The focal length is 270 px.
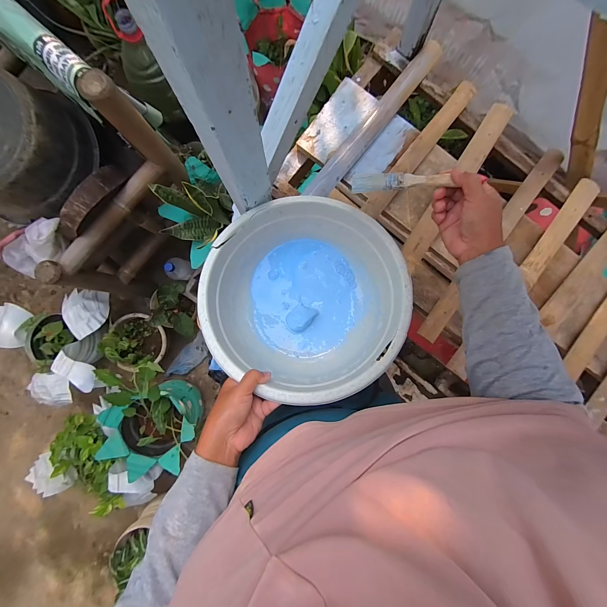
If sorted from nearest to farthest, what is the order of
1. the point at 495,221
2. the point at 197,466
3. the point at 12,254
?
the point at 197,466 → the point at 495,221 → the point at 12,254

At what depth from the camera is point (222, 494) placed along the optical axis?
11.68 inches

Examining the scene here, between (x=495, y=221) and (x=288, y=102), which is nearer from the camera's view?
(x=495, y=221)

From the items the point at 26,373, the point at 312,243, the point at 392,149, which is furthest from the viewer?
the point at 26,373

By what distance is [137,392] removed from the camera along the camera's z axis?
2.963ft

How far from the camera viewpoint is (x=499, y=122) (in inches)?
21.36

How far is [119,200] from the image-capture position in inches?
31.65

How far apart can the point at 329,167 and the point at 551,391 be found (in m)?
0.493

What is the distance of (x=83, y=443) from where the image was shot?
3.377ft

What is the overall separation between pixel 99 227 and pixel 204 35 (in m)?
0.849

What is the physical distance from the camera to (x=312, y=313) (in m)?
0.471

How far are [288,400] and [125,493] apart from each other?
110.5 cm

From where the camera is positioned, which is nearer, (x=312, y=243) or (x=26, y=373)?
(x=312, y=243)

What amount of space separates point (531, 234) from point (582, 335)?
21.7 cm

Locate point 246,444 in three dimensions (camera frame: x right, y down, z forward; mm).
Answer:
(-69, 169, 320)

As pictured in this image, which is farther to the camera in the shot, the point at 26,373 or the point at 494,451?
the point at 26,373

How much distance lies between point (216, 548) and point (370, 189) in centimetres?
42.3

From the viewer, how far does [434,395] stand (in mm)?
1242

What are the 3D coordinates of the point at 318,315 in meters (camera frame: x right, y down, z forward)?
(0.028, 0.022, 0.481)

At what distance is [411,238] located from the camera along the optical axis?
51.1cm

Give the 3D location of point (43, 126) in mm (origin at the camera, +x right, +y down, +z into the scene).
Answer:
(-692, -472, 710)

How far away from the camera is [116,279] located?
1.060 m
